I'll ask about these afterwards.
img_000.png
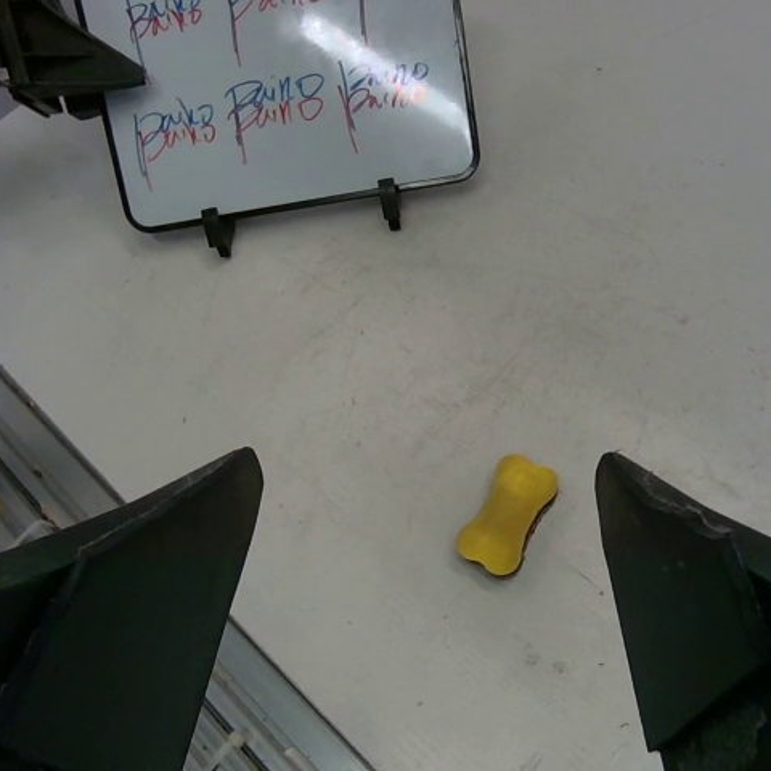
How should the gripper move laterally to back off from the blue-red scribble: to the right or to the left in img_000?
right
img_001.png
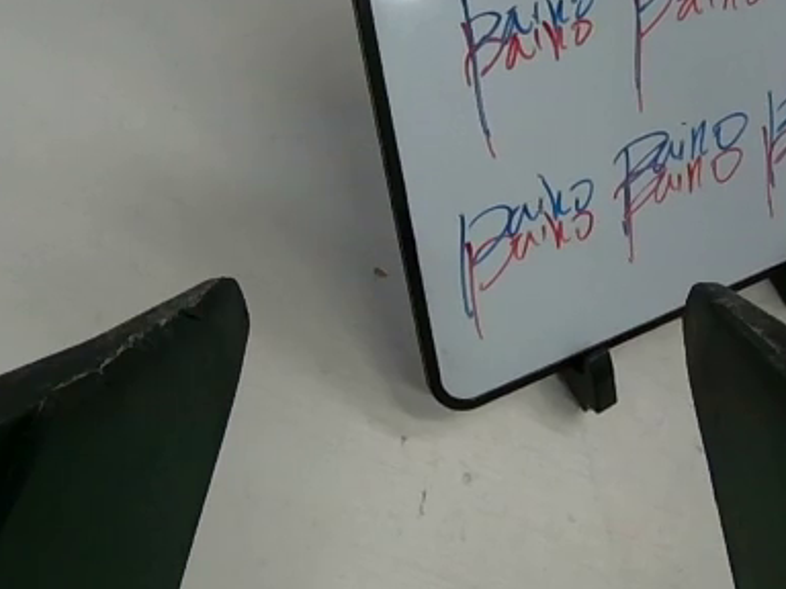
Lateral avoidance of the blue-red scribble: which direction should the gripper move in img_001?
left
